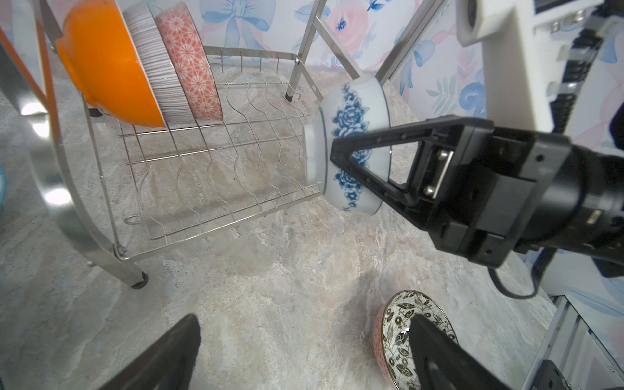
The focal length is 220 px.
Q1. Compared to the orange bowl near (98, 56), is the dish rack near (211, 175) more to the left or to the right in this photo?
A1. Right.

Q2. The dish rack near (211, 175) is staying where it is; to get the orange bowl near (98, 56) there, must it go farther from the camera or closer to it?
A2. Farther.

Q3. Would getting the pink patterned bowl near (174, 20) to the dish rack near (211, 175) involve moving it closer to the camera or farther from the camera?
A3. Farther.

Q4. Would the gripper need to travel left to come in line with the pink patterned bowl near (174, 20), which stays still?
A4. Yes.

